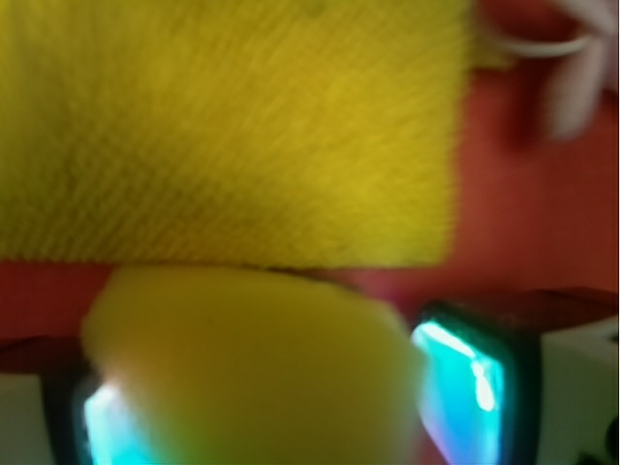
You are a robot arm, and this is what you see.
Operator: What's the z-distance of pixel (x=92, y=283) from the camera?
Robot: ~0.063 m
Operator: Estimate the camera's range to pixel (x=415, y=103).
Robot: ~0.052 m
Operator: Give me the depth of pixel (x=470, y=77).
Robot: ~0.065 m
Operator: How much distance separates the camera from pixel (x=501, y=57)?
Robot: ~0.062 m
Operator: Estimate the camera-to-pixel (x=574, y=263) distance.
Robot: ~0.068 m
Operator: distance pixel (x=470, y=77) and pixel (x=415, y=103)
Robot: ~0.024 m
